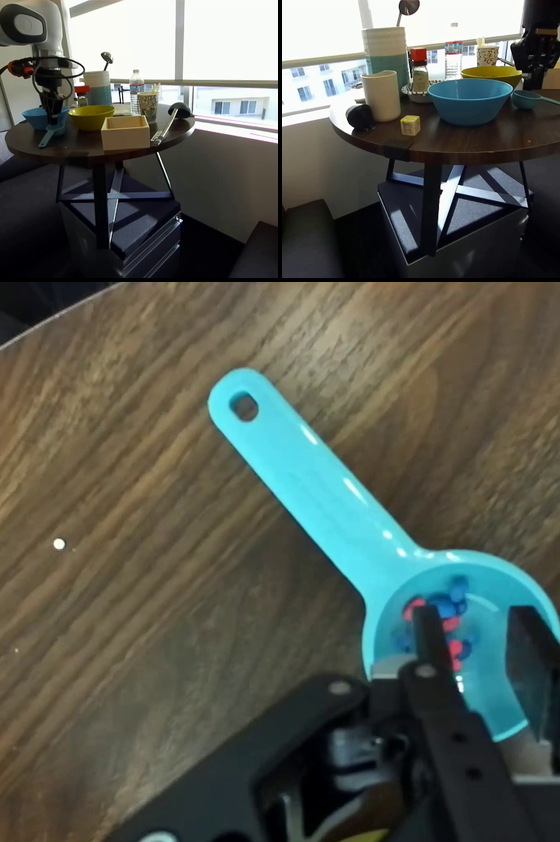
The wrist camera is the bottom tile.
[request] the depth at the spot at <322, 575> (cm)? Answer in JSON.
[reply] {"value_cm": 21}
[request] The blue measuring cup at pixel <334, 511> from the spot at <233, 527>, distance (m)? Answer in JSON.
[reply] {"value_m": 0.04}
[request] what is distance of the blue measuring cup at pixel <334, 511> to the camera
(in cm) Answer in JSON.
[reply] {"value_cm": 20}
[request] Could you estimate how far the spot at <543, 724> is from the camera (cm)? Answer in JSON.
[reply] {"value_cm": 13}
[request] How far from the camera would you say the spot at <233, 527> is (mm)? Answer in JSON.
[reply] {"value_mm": 213}
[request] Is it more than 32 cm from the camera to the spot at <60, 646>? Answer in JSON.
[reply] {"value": false}
